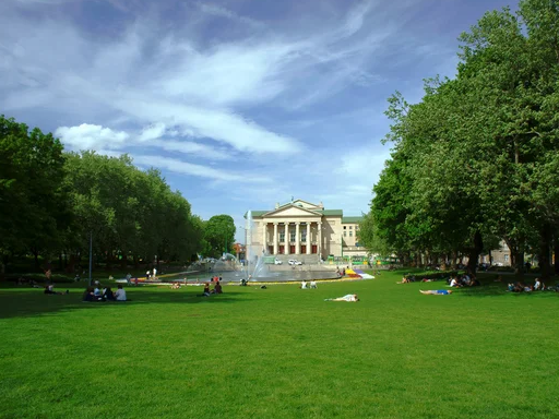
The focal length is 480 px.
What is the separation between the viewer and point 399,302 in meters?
21.0

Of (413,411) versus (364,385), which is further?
(364,385)

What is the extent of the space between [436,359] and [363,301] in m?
13.2

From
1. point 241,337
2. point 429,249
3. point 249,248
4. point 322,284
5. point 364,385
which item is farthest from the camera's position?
point 249,248

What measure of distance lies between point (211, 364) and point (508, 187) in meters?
18.1

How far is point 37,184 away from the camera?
3542cm

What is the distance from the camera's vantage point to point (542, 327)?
12.5m

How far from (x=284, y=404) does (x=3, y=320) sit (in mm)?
11244

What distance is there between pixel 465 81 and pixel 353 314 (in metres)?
15.3

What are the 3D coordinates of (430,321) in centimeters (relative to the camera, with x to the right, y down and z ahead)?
(453, 335, 1419)

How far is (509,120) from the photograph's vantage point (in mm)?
21994

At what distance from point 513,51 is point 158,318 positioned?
64.3 ft

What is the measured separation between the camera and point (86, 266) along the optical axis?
66.7m

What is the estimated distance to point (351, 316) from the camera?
15468mm

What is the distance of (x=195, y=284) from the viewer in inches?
1627

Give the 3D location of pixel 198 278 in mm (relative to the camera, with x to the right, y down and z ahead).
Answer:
(-8573, 7334, 51044)

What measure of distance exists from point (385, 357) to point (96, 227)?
46209mm

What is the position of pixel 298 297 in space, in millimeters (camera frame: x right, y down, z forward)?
(1025, 4668, 25432)

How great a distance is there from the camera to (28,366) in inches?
328

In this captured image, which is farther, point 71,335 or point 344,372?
point 71,335

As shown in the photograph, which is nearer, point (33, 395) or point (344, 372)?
point (33, 395)

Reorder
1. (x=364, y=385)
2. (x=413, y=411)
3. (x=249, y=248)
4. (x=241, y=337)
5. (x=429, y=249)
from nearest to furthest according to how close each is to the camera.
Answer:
(x=413, y=411) < (x=364, y=385) < (x=241, y=337) < (x=429, y=249) < (x=249, y=248)

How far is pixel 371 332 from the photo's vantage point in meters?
12.1
